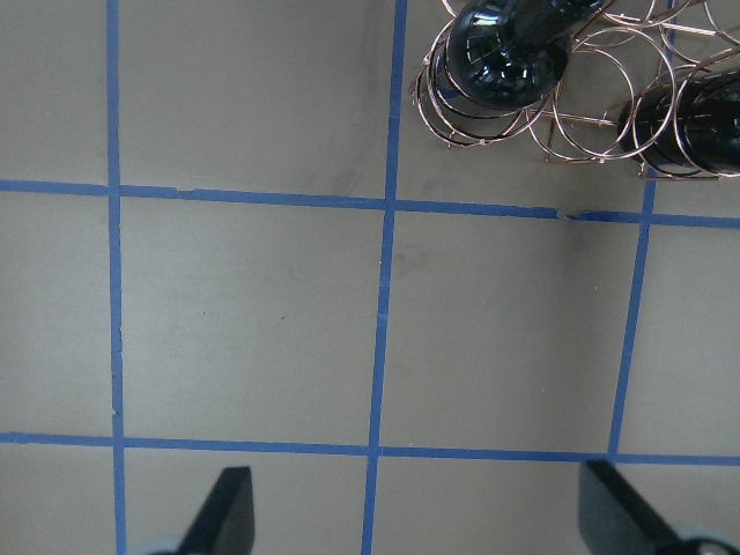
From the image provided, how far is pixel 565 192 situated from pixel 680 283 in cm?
14.3

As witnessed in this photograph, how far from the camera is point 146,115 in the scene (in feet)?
1.511

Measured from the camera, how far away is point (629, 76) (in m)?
0.470

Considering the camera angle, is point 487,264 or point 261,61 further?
point 487,264

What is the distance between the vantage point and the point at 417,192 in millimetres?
480

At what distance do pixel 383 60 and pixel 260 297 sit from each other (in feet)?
0.776

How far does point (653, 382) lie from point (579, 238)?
163 mm

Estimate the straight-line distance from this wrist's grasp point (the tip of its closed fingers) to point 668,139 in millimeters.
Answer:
342

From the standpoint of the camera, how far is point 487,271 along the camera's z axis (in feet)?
1.623

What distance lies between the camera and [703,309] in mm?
508

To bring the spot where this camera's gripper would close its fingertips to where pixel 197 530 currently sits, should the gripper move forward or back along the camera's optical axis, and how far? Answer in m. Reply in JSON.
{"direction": "back", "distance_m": 0.047}

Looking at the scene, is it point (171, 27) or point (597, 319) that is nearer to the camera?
point (171, 27)

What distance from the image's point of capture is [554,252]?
494 millimetres

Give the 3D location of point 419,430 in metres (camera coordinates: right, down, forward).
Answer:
(0.041, 0.152, 0.519)

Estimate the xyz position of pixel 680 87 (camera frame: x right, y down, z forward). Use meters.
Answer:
(0.214, -0.132, 0.375)

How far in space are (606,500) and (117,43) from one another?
1.613ft

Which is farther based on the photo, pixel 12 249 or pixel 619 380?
pixel 619 380

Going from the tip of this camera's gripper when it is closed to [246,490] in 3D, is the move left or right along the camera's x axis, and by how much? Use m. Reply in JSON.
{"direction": "left", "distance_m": 0.044}

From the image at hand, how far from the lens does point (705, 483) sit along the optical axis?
0.541 m

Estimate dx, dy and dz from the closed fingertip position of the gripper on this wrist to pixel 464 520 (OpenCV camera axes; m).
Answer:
(0.077, 0.189, 0.378)

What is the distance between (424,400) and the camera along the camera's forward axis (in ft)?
1.687

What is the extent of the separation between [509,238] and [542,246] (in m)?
0.032

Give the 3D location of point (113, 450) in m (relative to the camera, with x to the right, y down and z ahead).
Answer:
(-0.253, 0.169, 0.512)

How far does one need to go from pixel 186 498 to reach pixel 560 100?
1.685ft

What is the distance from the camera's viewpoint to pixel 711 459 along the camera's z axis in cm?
53.6
